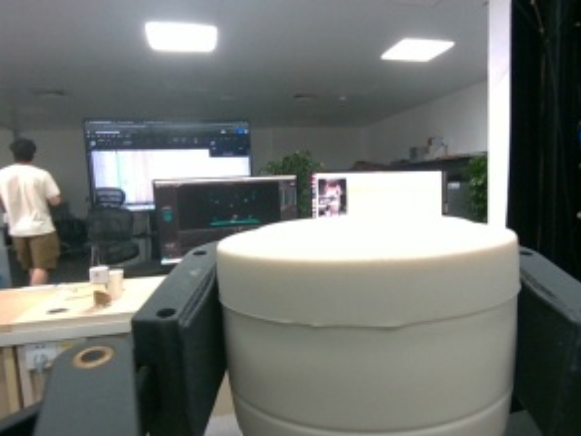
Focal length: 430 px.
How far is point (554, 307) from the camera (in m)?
0.08
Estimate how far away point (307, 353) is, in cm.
6.7
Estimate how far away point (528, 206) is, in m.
1.12
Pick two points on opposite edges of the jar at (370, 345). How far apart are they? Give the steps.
Physical span ≈ 5.1 cm
Edge pixels: (227, 345), (514, 345)
Apparent span = 514 - 227 = 287 px
